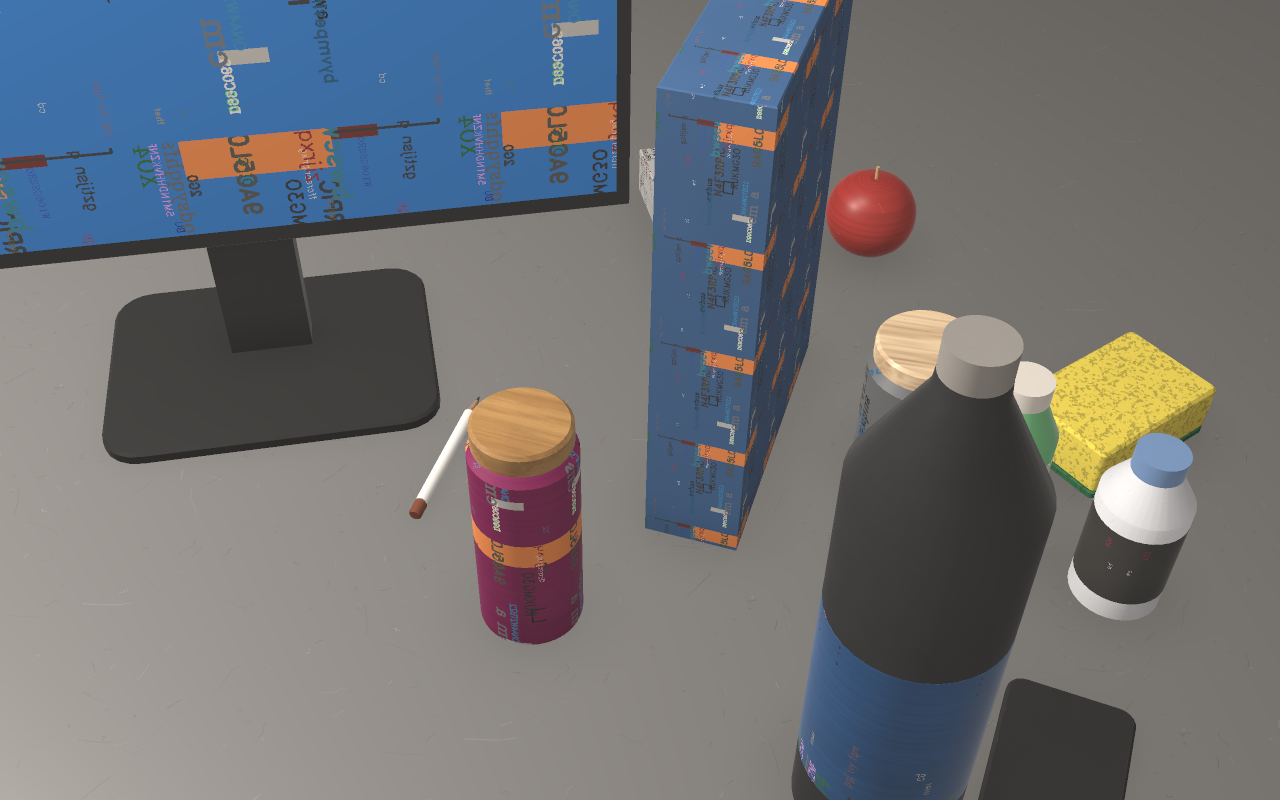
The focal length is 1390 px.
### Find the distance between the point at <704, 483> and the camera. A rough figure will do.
Around 0.82 metres.

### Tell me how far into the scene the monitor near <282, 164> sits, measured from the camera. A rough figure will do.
I'd say 0.86 metres.

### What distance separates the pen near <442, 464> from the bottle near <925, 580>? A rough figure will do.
About 0.42 metres apart.

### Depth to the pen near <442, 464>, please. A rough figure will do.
That's 0.89 metres.

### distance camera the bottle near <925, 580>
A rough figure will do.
0.55 metres, roughly.

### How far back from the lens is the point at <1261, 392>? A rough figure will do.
0.96 metres.

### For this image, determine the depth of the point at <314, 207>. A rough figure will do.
It's roughly 0.89 metres from the lens.

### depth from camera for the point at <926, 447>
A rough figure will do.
0.54 metres, roughly.

